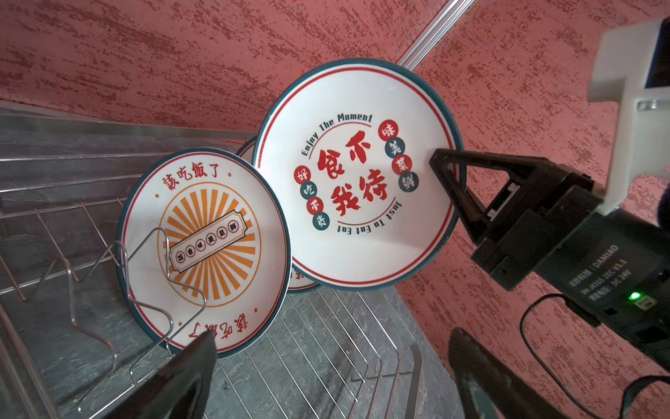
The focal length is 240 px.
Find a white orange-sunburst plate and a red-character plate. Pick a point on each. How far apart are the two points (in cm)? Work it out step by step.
White orange-sunburst plate: at (203, 195), depth ≈ 23.0 cm
Red-character plate: at (354, 130), depth ≈ 23.0 cm
Difference in the image plane ≈ 15.9 cm
Depth difference = 23.0 - 23.0 = 0.0 cm
Straight-line distance = √(difference in the image plane² + depth difference²) = √(15.9² + 0.0²) = 15.9 cm
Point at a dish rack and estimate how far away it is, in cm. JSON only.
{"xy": [336, 360], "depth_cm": 37.1}
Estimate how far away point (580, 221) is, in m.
0.113
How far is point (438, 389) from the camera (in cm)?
50.6
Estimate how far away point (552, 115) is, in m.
0.497
